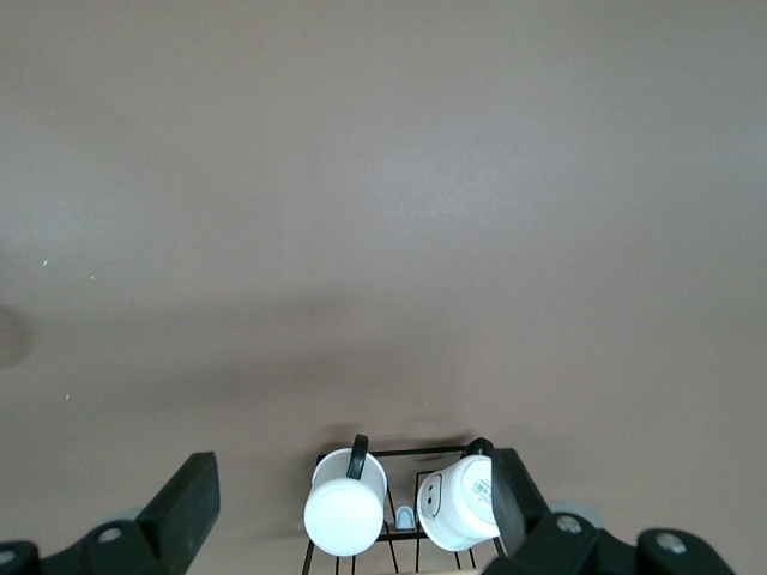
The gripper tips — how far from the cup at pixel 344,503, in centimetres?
37.9 centimetres
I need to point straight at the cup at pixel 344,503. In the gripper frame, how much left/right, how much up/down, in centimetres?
3.2 centimetres to the left / 21.0 centimetres down
